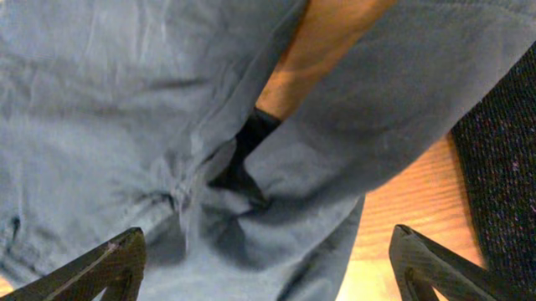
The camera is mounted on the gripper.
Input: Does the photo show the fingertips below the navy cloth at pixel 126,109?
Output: Yes.
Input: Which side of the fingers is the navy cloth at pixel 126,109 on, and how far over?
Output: Close to 13.5 centimetres to the left.
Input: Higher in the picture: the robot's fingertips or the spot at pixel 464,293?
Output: The robot's fingertips are higher in the picture.
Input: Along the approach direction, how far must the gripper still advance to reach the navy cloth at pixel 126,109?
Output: 17.8 centimetres from the fingertips.
